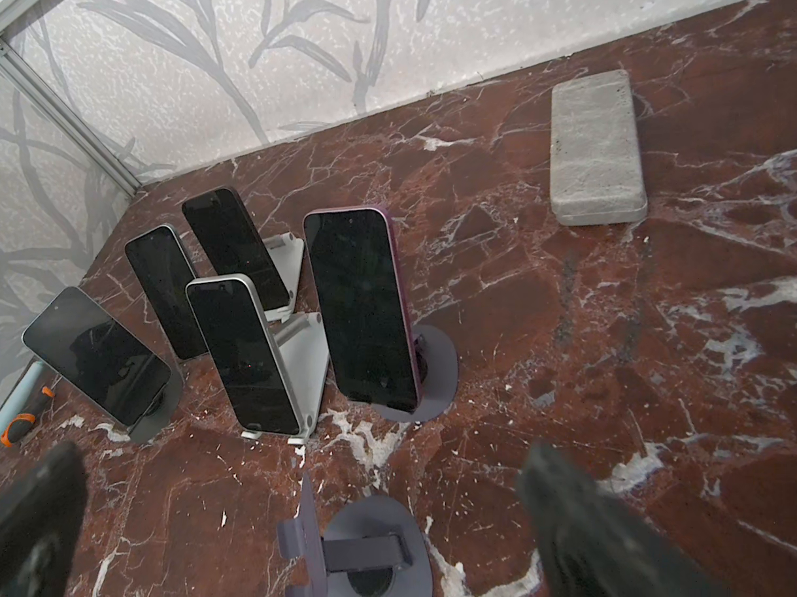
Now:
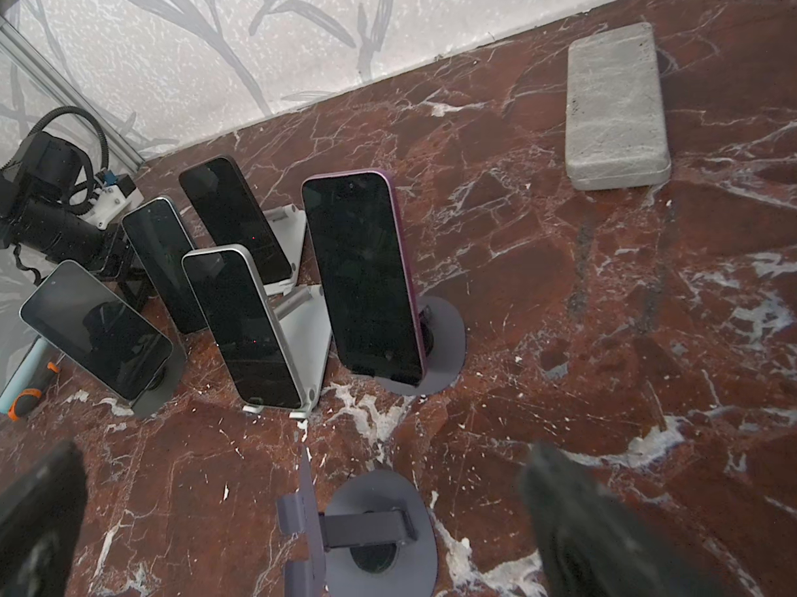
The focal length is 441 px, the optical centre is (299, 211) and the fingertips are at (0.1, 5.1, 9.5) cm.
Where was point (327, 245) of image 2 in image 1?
[327, 276]
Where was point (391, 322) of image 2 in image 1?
[387, 350]
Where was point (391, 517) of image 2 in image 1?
[388, 542]
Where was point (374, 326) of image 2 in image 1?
[370, 354]
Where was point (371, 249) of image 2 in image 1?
[369, 281]
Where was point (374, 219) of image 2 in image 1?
[373, 252]
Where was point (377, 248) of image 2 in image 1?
[375, 280]
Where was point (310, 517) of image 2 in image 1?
[310, 541]
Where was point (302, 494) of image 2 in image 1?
[301, 519]
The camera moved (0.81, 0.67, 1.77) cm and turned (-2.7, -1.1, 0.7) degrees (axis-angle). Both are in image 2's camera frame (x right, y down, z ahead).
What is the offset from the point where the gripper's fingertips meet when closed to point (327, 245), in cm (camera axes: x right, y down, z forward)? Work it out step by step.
Match in image 1: (327, 276)
Lens distortion: small, but non-square pixels can throw off triangulation
Estimated depth ≈ 31.8 cm
Right of the camera ≈ 2.1 cm
Down from the camera ≈ 2.3 cm
Offset = (right, down, depth) - fingertips = (2.1, 2.3, 31.8) - (0.1, 5.1, 9.5) = (2.0, -2.8, 22.3) cm
Between the fingers? no
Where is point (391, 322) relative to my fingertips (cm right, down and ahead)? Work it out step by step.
Match in image 1: (387, 350)
Lens distortion: small
With the camera's turn undone = (387, 350) rotated by (2.7, 1.1, -0.7) degrees = (396, 327)
Disparity in x = 396 - 391 = 5 px, too small to triangulate
Estimated depth ≈ 30.5 cm
Right of the camera ≈ 6.4 cm
Down from the camera ≈ 7.2 cm
Offset = (right, down, depth) - fingertips = (6.4, 7.2, 30.5) - (0.1, 5.1, 9.5) = (6.3, 2.1, 21.0) cm
Between the fingers? no
